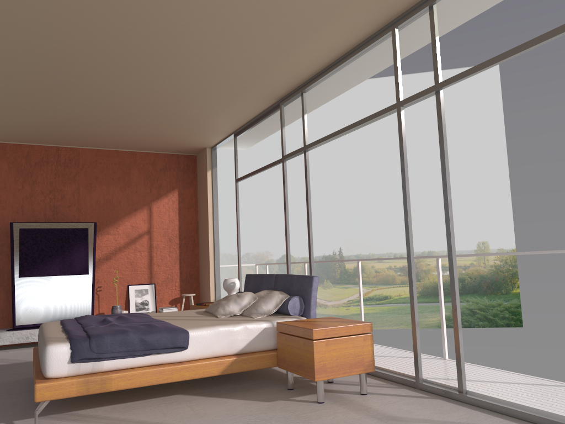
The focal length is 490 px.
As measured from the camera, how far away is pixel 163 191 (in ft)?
28.7

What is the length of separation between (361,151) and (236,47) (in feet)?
68.5

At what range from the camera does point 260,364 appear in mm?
4192

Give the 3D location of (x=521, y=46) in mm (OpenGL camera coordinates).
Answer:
(1554, 1076, -3186)

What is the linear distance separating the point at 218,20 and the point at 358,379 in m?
3.39

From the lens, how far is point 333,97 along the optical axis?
6.28 metres

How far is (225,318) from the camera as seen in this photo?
15.3 ft

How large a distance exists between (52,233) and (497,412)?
259 inches

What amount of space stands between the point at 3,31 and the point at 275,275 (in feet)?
11.4

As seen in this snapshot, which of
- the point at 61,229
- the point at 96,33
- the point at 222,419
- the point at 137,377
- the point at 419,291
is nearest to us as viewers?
the point at 222,419

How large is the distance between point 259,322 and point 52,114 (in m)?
4.22

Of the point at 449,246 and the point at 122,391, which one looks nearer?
the point at 449,246

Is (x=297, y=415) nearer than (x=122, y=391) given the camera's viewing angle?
Yes

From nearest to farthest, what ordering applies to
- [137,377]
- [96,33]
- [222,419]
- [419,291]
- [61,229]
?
[222,419], [137,377], [96,33], [61,229], [419,291]

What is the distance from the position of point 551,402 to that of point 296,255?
72.3 ft

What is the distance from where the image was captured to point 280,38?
4.58 meters

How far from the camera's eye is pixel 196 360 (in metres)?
4.02

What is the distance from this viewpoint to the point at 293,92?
5.95 meters

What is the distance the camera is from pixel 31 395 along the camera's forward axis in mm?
4346

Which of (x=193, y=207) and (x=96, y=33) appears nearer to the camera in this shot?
(x=96, y=33)

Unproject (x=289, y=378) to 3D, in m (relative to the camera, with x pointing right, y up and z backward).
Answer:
(0.06, -1.42, -4.17)

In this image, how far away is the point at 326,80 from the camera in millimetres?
5695

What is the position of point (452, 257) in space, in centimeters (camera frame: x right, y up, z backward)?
(130, -35, -373)
